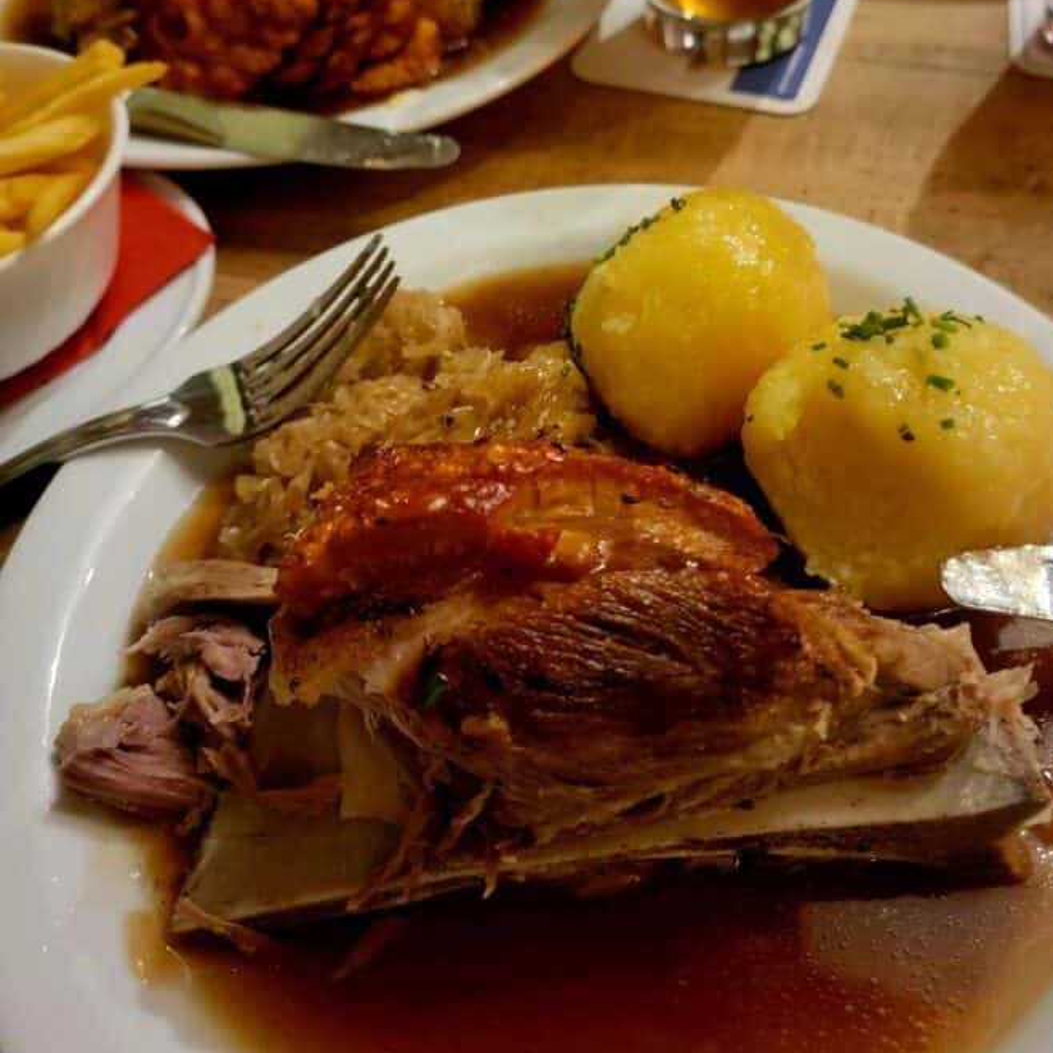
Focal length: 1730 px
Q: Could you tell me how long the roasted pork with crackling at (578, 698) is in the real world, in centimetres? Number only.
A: 21.6
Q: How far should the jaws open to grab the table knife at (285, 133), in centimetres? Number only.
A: 1.6
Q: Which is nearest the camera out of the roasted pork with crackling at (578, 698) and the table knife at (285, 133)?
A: roasted pork with crackling
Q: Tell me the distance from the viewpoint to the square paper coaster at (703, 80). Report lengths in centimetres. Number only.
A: 62.2
